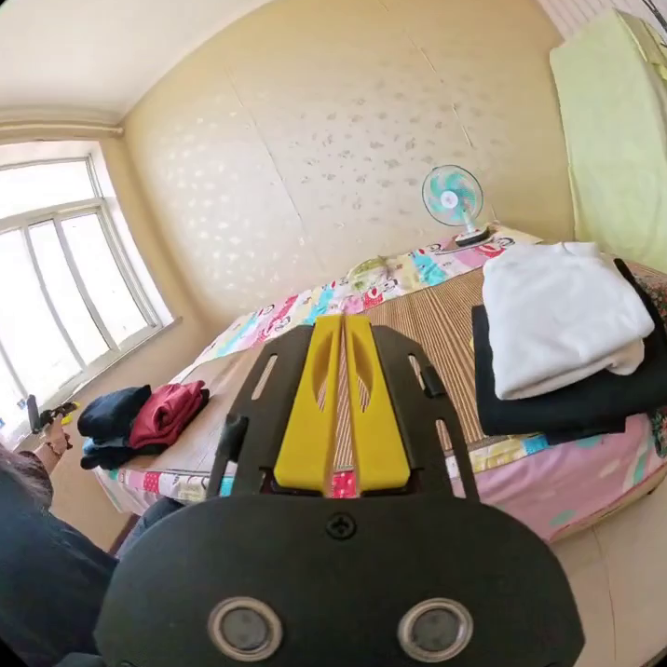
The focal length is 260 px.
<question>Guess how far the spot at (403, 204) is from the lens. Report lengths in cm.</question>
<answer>Approx. 154.3 cm.</answer>
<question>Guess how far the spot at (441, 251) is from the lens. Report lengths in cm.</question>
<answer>Approx. 140.2 cm.</answer>
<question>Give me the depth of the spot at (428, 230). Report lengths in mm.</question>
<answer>Approx. 1590 mm.</answer>
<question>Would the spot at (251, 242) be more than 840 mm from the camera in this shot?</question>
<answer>Yes.</answer>
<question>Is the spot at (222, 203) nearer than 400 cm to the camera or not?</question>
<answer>Yes.</answer>
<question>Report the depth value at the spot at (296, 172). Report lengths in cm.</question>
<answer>Approx. 157.1 cm.</answer>
